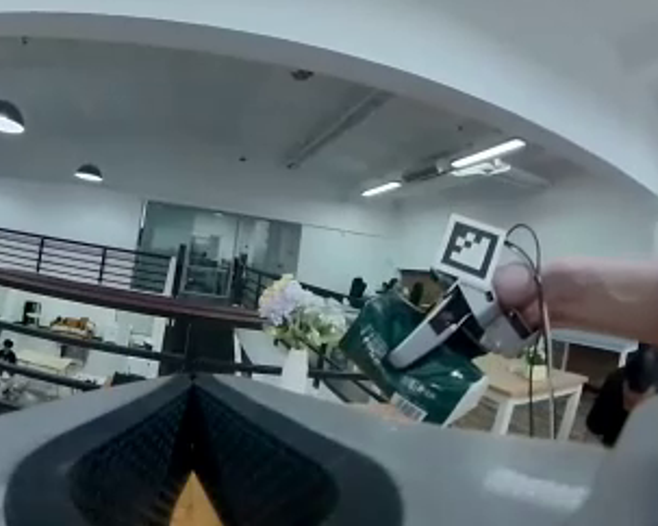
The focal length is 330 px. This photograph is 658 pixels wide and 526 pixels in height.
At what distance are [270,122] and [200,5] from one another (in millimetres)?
4266

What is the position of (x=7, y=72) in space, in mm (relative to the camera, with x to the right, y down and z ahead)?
(-4443, -2788, 2684)

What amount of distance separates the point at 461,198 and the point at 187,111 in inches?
204.69

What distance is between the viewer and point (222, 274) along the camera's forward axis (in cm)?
669.8

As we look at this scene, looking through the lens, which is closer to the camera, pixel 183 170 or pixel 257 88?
pixel 257 88

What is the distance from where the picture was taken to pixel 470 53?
5.589ft

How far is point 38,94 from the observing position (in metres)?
3.419

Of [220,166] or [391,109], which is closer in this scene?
[391,109]

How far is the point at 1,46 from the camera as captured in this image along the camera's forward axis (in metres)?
2.143

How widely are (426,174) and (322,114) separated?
1.886m

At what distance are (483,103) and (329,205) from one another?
5.364 metres

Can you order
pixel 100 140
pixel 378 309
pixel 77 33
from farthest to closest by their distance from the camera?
pixel 100 140 > pixel 77 33 > pixel 378 309

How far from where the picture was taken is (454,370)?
0.373 metres

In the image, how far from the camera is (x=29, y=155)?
4.431 meters

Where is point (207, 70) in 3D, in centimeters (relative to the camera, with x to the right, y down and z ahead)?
(-141.3, -249.1, 357.9)

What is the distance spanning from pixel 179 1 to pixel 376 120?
13.725 feet

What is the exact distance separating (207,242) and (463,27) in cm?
596.3

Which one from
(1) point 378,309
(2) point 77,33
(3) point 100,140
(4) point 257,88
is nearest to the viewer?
(1) point 378,309

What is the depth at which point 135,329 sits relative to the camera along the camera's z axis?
632.2 cm

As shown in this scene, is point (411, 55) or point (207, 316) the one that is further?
point (411, 55)

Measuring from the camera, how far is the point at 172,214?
244.27 inches

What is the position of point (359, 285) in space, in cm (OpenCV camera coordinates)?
(63.7, 47.5, 721.0)

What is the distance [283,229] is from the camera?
276.81 inches
